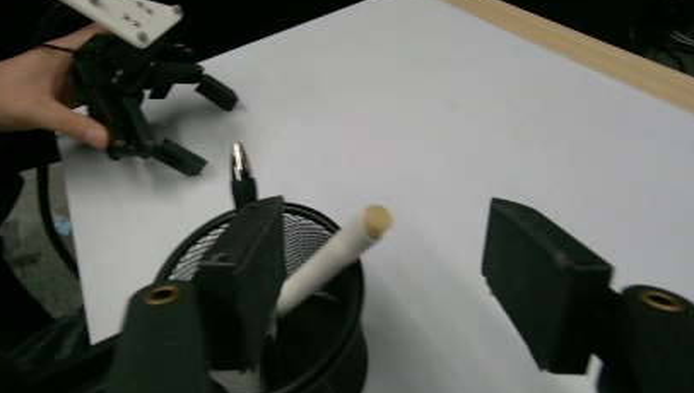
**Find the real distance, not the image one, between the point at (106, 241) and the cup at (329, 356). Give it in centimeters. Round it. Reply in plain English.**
Straight line: 25 cm.

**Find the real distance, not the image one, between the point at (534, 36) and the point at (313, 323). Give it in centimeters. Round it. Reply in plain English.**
Straight line: 46 cm.

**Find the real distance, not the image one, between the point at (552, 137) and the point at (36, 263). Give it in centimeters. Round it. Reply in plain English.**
Straight line: 134 cm.

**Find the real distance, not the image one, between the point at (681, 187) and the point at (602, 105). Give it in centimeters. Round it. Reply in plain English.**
Straight line: 11 cm.

